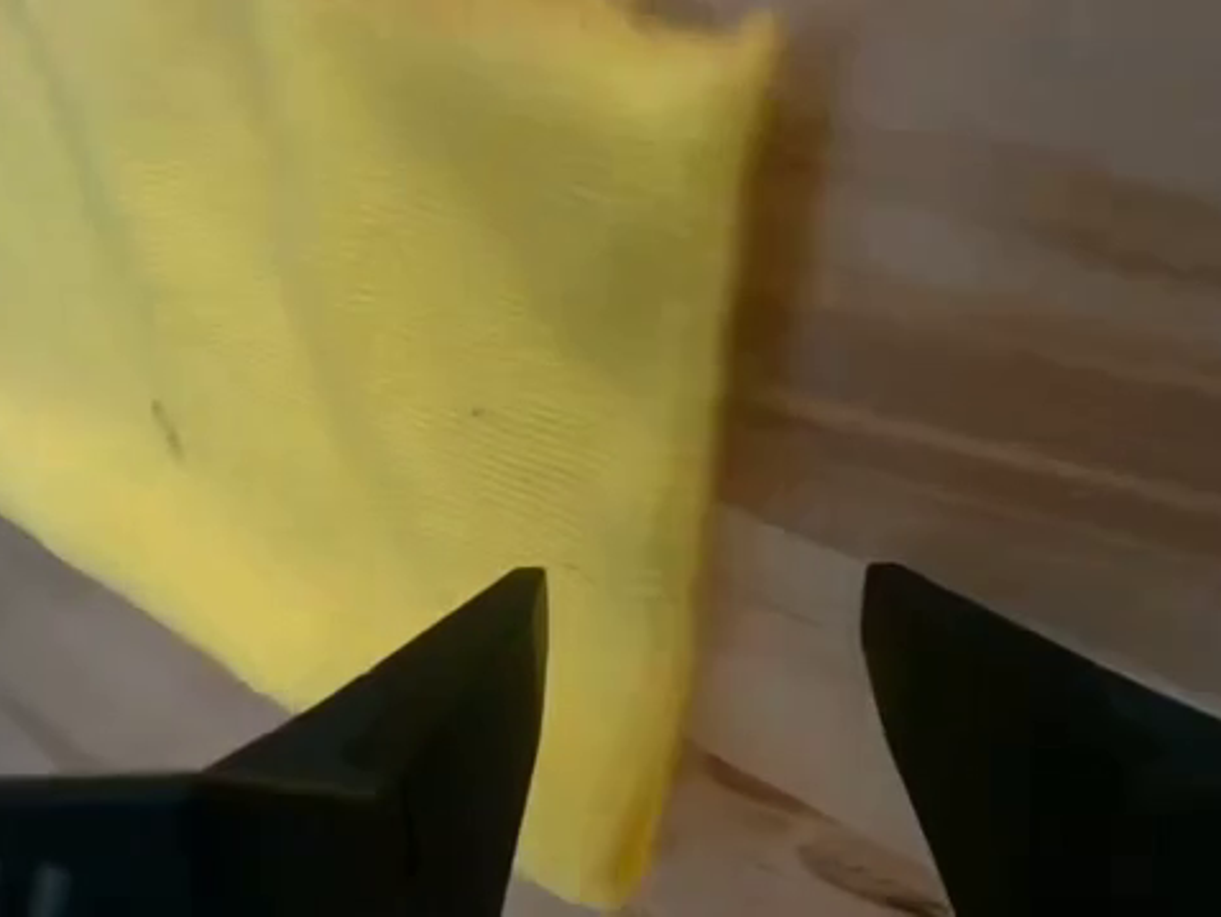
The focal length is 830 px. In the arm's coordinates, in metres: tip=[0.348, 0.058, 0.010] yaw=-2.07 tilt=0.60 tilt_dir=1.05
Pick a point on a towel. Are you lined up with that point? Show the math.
Towel: at (272, 256)
Spot straight below the gripper: (770, 555)
Offset right in the image ≈ -0.102 m
Offset up in the image ≈ 0.037 m
Image right, in the arm's axes = (cos(yaw), sin(yaw)) = (cos(-2.07), sin(-2.07)) = (-0.479, -0.878)
Image up, in the arm's axes = (-sin(yaw), cos(yaw)) = (0.878, -0.479)
Move = offset right × image right + offset up × image up = -0.102 × (-0.479, -0.878) + 0.037 × (0.878, -0.479) = (0.081, 0.072) m
New position = tip + move = (0.348, 0.058) + (0.081, 0.072) = (0.429, 0.130) m
Length of the move = √(0.081² + 0.072²) = 0.108 m
Lined up (within 0.02 m)? 0.108 ≥ 0.02, so no
